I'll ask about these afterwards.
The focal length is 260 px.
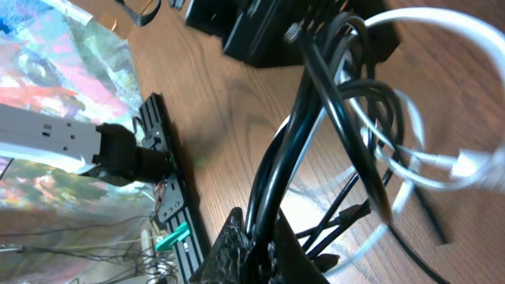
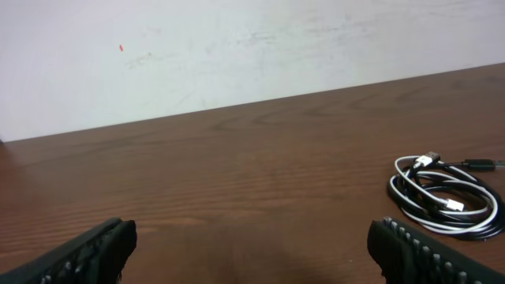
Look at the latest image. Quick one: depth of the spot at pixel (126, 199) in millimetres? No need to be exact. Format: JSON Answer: {"result_mm": 378}
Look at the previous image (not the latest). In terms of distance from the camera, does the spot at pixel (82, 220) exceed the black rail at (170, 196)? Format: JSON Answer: {"result": true}
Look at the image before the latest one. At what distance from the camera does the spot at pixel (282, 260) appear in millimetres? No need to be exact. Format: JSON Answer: {"result_mm": 64}
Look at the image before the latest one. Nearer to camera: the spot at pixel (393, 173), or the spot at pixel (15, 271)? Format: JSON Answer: {"result": "spot at pixel (393, 173)"}
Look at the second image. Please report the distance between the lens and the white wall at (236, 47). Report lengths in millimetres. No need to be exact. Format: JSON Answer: {"result_mm": 555}
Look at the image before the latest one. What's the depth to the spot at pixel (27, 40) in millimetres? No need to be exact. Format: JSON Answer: {"result_mm": 746}
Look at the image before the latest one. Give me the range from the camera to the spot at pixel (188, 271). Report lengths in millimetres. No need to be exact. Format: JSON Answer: {"result_mm": 402}
